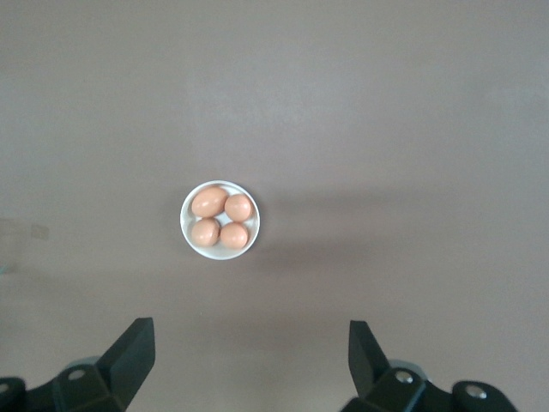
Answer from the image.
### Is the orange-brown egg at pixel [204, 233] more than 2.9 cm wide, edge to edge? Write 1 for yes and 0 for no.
1

